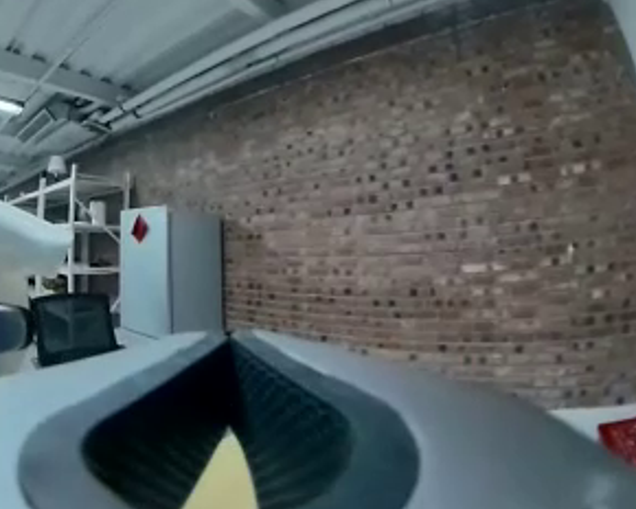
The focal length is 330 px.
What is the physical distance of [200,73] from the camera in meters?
1.94

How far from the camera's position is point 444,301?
1.76m

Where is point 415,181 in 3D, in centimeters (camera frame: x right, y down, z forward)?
(52.4, -36.9, 175.4)

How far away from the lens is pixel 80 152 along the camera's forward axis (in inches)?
129.80

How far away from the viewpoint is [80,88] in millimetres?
2108

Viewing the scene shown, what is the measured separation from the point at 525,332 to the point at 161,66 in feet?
10.20

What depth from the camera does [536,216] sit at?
1.53 meters

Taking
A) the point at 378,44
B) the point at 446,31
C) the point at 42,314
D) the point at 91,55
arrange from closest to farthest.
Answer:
1. the point at 42,314
2. the point at 446,31
3. the point at 378,44
4. the point at 91,55

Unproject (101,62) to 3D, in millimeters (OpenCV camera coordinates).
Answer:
(-1766, -1545, 2035)

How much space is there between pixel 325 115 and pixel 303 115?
157mm

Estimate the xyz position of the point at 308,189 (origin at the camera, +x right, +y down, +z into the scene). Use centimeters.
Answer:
(-5.3, -38.9, 201.7)

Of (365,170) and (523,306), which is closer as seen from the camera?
(523,306)

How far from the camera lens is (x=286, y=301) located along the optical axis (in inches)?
84.43

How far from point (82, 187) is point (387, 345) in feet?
9.16

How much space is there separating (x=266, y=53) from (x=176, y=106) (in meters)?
1.06

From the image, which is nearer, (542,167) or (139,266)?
(542,167)

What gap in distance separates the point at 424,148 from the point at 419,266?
0.61 metres

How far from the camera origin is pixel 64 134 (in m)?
2.96

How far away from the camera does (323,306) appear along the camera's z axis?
2.04 meters

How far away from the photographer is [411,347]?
1844 millimetres

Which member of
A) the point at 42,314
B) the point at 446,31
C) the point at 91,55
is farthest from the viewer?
the point at 91,55

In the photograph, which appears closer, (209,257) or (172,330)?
(172,330)

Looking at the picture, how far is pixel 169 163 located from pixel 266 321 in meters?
1.54
